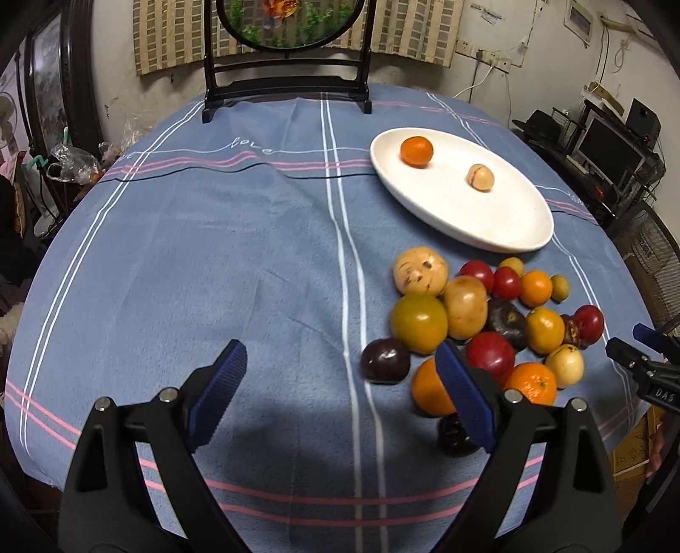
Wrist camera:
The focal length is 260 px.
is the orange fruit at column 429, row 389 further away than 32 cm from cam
No.
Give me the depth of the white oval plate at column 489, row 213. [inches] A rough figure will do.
Around 11 in.
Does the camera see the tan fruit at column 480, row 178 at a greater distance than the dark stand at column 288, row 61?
No.
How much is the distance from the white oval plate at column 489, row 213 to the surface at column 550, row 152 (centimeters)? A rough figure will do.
About 107 cm, straight-line.
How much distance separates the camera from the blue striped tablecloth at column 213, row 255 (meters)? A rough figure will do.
The depth is 0.21 m.
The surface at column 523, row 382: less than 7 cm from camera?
No.
